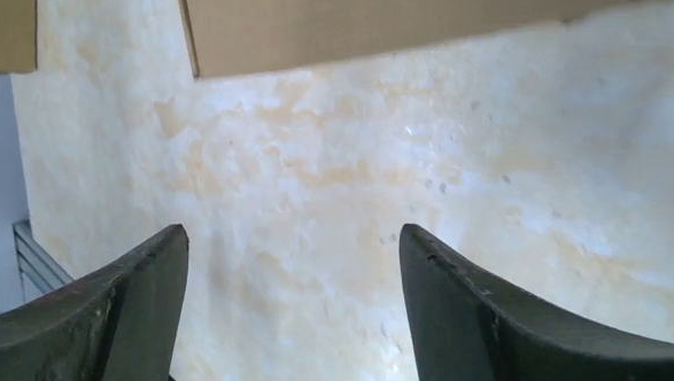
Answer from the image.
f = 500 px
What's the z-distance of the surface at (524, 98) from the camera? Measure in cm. 18.7 centimeters.
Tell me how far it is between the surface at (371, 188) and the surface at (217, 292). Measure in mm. 170 millimeters.
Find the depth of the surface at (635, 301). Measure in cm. 18.2 centimeters.
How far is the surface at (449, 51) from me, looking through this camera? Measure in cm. 20.0 centimeters.
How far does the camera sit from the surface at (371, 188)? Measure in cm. 24.4 centimeters.
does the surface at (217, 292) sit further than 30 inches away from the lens No.
